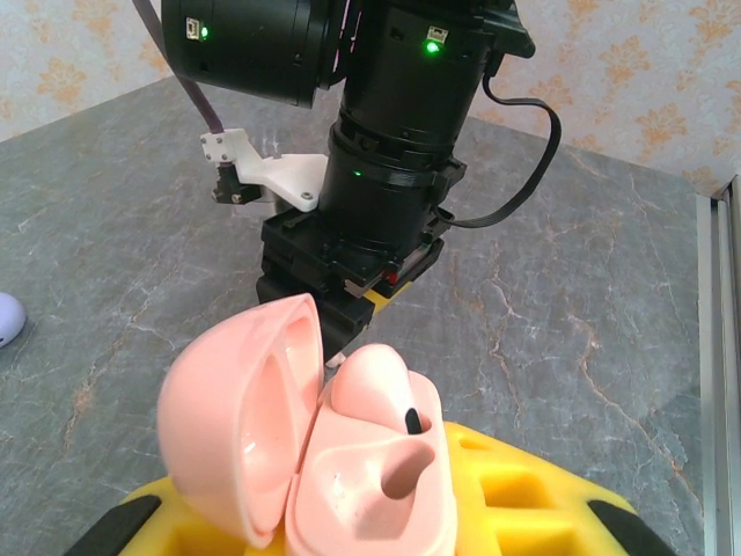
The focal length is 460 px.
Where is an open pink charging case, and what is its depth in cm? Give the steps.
Pixel: (349, 463)
Edge pixels: (158, 425), (442, 425)
Span in pixels = 442 − 158 = 284 px
Actual span ≈ 4.2 cm
Depth = focal length × actual span ÷ span in pixels = 460 × 4.2 ÷ 284 = 6.8 cm
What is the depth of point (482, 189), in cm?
49.8
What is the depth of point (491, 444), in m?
0.077
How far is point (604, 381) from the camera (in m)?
0.324
